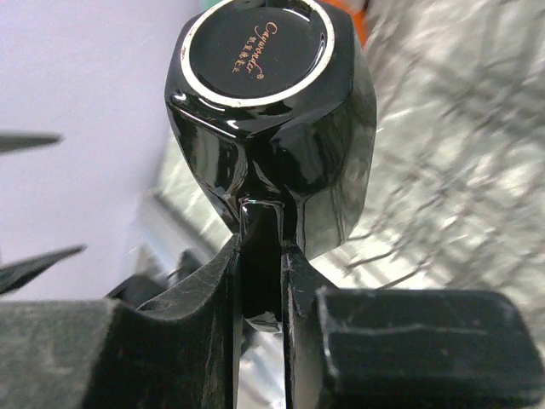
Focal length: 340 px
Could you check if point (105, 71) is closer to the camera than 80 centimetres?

Yes.

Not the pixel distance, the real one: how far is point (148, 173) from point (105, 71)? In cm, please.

About 21.0 centimetres apart.

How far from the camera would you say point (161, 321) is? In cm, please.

I'd estimate 4.5 centimetres.

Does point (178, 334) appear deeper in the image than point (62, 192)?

No.

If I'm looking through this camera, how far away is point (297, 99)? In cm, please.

Estimated at 9.2 centimetres.

